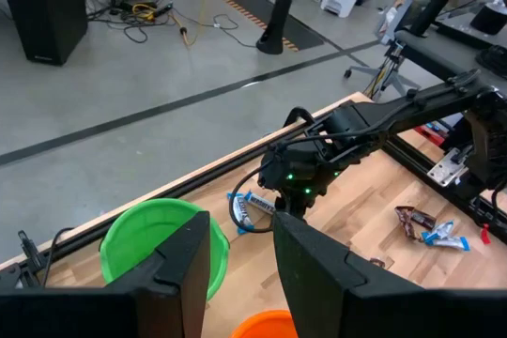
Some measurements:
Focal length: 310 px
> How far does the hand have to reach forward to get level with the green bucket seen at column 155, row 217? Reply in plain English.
32.1 centimeters or so.
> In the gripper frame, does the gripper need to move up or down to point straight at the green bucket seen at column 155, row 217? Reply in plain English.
It's down in the gripper's frame.
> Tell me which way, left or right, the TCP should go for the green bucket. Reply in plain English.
Pretty sure it's left.
